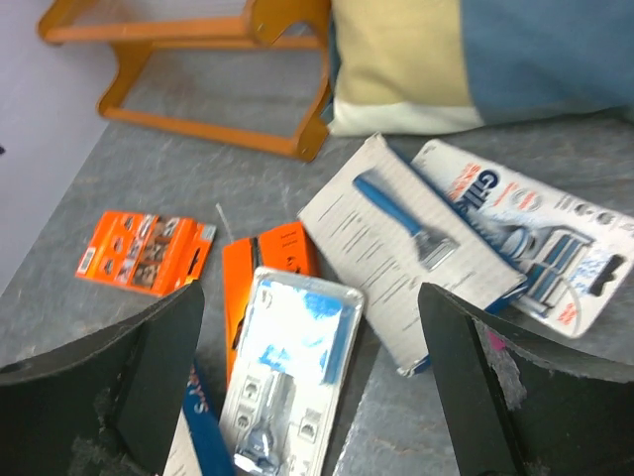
Prompt: After a 180-degree roll of the camera about its lens axis, is the white razor pack at <571, 245> pictured to the right or left of the orange Gillette pack at <146, 253>?
Response: left

Prompt: To set a sponge in the same half of the image as the white razor pack at <571, 245>, should the robot put it in the right or left half?
Response: right

Prompt: With two side-by-side cameras at this spot, which would have the smaller pixel offset between views: the white razor pack at <571, 245> or the orange Gillette pack at <146, 253>?
Response: the orange Gillette pack

Prompt: If an editor dragged the two together until they overlapped, respecting occlusion by depth, which of the white razor pack at <571, 245> or the orange Gillette pack at <146, 253> would stay fully visible?
Response: the white razor pack

Prompt: Which half of the picture (right or left) would you mask so that the orange Gillette pack at <146, 253> disappears?
Response: left

